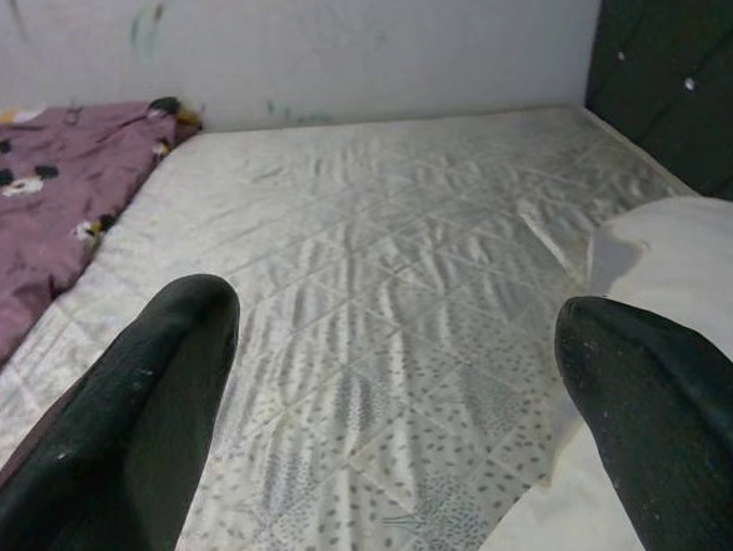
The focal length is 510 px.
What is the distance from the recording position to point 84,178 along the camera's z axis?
1.114 meters

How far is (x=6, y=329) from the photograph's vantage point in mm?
714

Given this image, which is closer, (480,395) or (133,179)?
(480,395)

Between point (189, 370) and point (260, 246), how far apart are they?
82.2 centimetres

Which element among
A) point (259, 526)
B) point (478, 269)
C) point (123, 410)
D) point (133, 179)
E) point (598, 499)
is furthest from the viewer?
point (133, 179)

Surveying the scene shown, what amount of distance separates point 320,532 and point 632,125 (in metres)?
1.075

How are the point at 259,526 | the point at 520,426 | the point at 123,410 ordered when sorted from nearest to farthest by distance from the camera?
the point at 123,410, the point at 259,526, the point at 520,426

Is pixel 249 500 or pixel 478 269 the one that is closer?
pixel 249 500

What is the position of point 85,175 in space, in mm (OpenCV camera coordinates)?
(-620, -219, 1126)

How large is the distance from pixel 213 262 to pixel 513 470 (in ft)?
1.877

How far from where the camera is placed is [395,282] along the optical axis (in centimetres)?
77.0

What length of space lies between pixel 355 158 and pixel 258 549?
892mm

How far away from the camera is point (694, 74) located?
0.911m

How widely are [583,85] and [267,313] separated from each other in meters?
1.088

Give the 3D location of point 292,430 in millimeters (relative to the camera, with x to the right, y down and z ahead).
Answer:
(-81, 169, 556)

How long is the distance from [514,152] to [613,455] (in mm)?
1142

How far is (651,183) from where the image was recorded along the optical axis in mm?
983

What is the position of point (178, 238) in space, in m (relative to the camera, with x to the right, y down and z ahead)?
(-0.341, -0.066, 0.927)

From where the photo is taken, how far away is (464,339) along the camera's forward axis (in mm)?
658

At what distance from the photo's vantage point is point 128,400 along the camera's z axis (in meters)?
0.062

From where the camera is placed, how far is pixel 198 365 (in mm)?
81

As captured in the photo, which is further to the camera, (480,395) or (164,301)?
(480,395)

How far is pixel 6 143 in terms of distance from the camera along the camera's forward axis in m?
1.227
